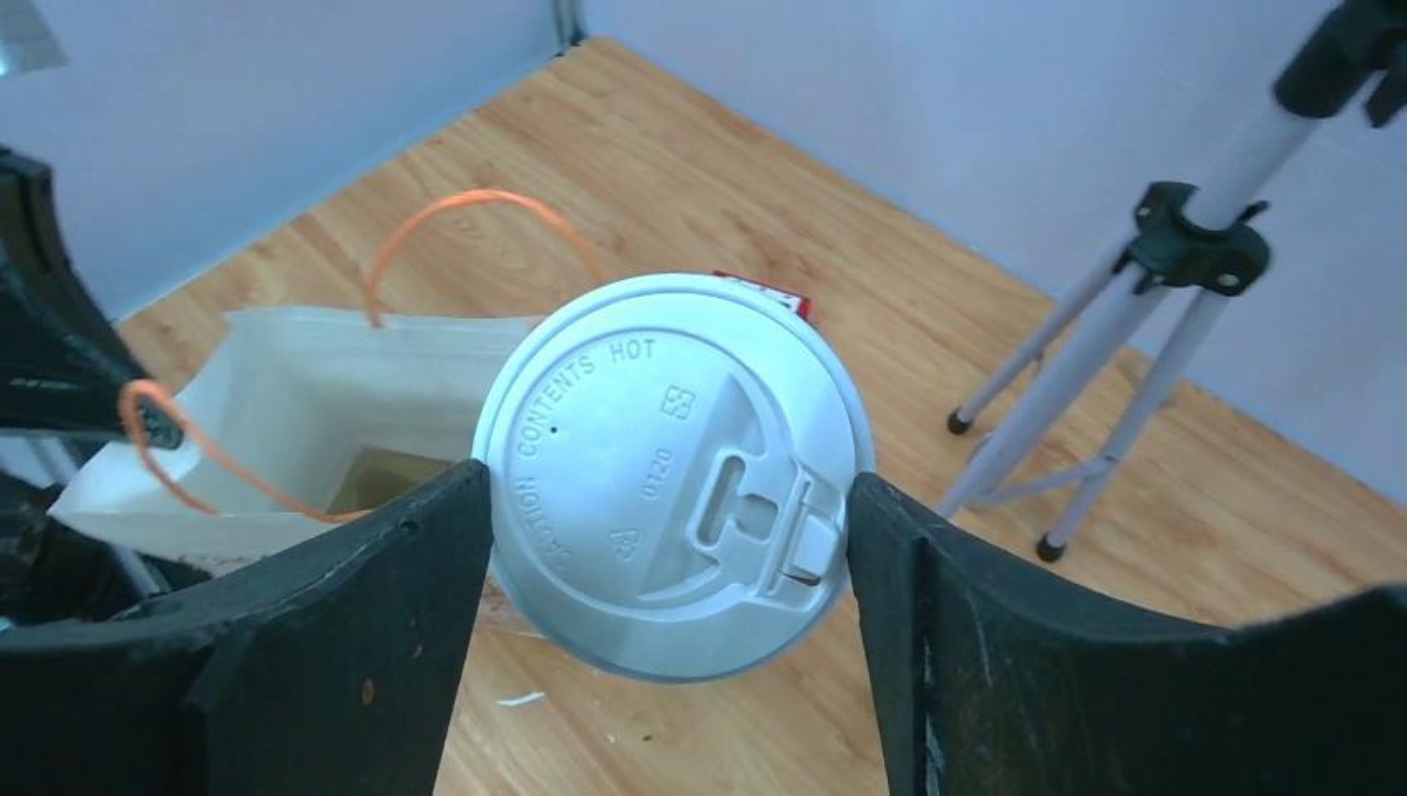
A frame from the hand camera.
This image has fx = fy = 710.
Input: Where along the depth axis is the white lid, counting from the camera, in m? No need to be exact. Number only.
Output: 0.15
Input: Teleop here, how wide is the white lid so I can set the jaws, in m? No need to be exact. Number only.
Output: 0.08
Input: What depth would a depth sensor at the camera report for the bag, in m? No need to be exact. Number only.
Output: 0.39
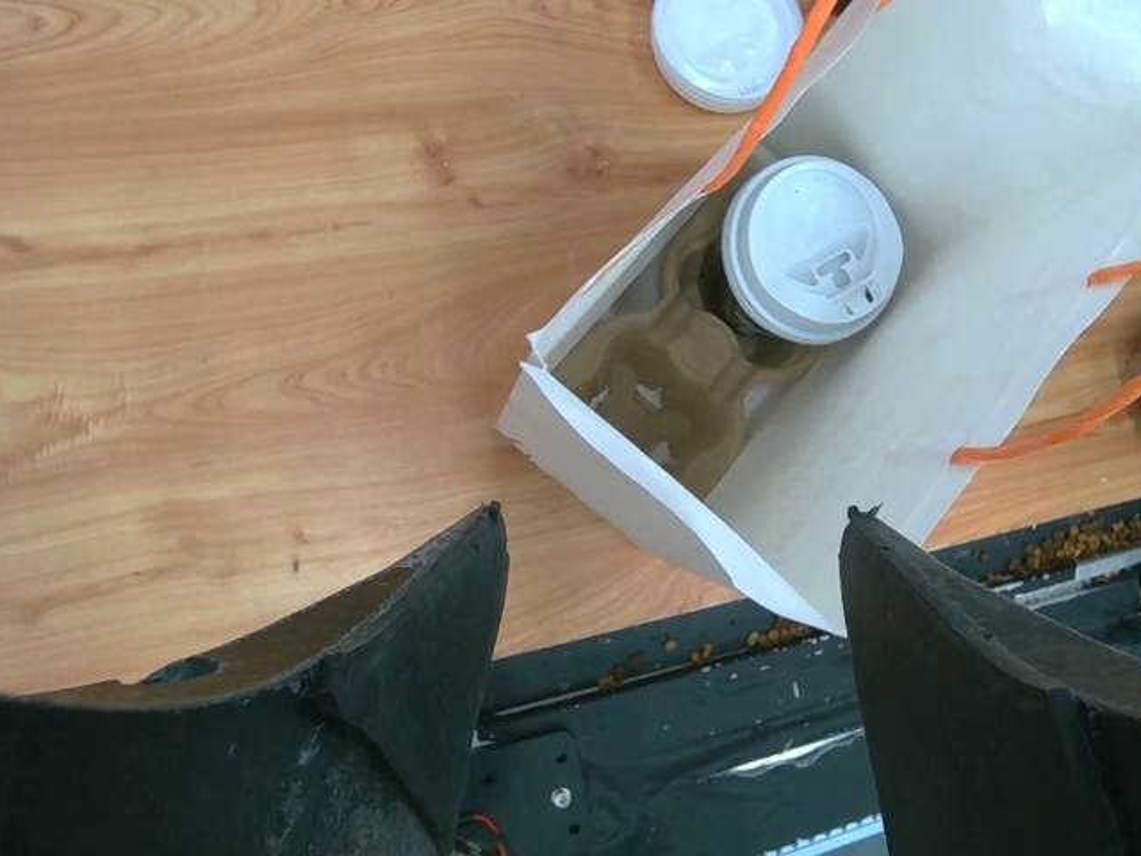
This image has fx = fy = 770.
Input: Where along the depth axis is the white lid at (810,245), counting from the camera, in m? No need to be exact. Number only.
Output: 0.36
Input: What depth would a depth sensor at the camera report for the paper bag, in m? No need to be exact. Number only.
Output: 0.29
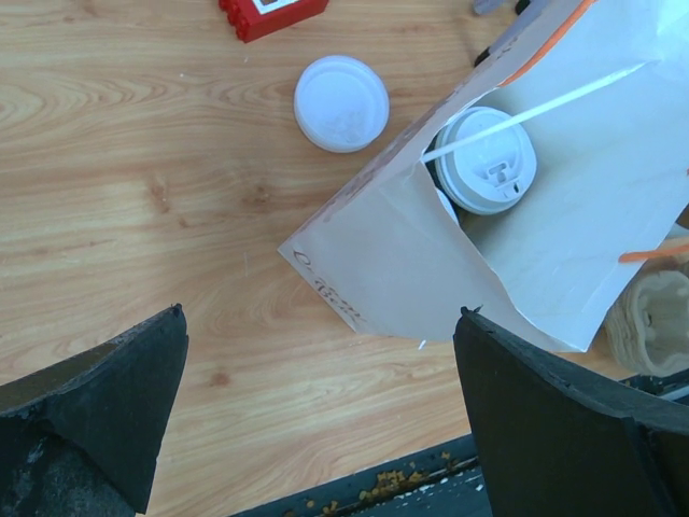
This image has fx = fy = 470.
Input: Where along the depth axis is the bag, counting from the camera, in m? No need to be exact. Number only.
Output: 0.29
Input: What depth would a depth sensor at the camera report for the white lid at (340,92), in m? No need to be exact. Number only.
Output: 0.45
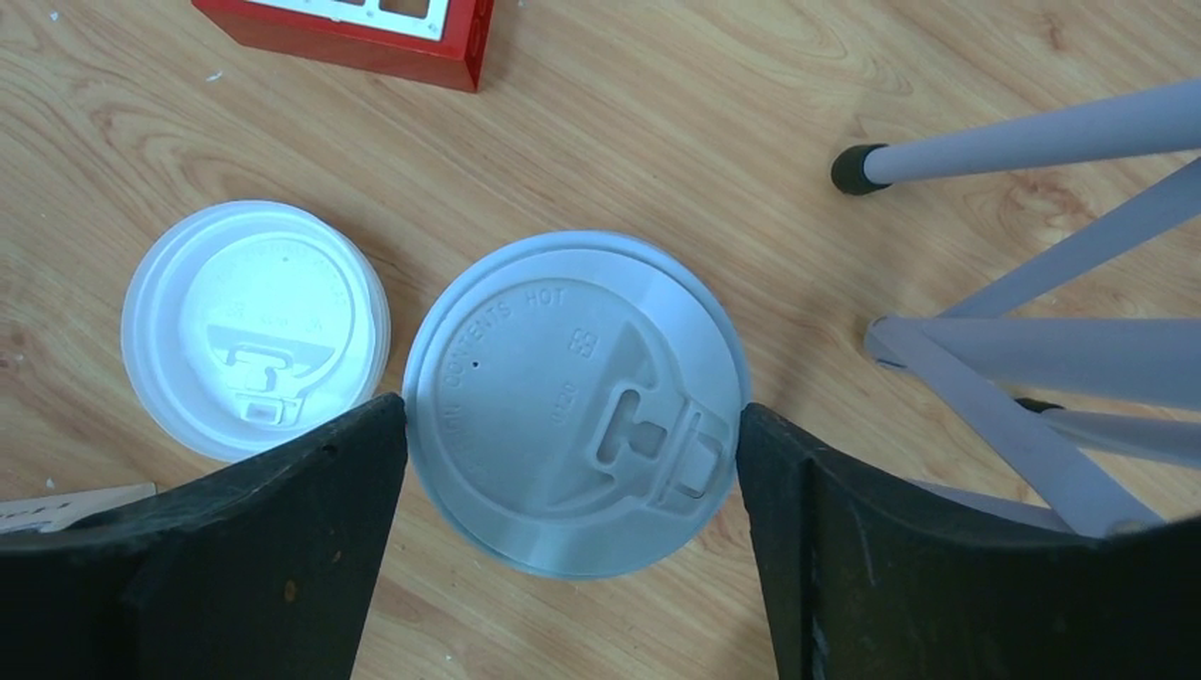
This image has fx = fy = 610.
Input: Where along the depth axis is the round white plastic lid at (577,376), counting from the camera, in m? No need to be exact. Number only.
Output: 0.15
